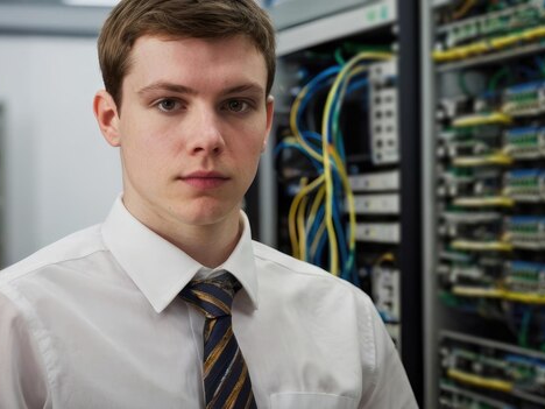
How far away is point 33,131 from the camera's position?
200 inches

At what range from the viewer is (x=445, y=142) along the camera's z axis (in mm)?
2473

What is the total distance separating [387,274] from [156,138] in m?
1.62

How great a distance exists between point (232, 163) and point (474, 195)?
1.63 m

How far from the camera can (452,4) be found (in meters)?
2.47

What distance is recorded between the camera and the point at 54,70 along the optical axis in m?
5.14

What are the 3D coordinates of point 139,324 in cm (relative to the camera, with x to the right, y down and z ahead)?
(-19, 17, 107)

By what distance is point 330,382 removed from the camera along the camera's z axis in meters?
1.19

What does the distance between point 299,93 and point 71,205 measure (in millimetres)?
2975

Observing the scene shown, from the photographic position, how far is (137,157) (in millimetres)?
1051

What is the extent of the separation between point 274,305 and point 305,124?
4.89 ft

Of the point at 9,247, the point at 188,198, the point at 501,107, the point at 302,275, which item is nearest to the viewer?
the point at 188,198

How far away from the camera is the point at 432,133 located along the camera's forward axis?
2.39 metres

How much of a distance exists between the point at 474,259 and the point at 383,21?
85cm

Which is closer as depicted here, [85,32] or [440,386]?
[440,386]

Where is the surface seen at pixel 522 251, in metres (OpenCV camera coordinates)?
(0.82, 0.15, 2.50)

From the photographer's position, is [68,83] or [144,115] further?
[68,83]

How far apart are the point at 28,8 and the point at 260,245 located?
380 cm

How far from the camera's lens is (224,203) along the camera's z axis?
3.40ft

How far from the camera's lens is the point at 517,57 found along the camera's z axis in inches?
94.4

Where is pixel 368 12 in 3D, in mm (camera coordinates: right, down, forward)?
(302, -605, 2368)

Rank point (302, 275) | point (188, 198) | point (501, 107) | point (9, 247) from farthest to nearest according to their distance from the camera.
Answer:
point (9, 247) > point (501, 107) > point (302, 275) > point (188, 198)

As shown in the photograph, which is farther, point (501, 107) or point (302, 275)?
point (501, 107)
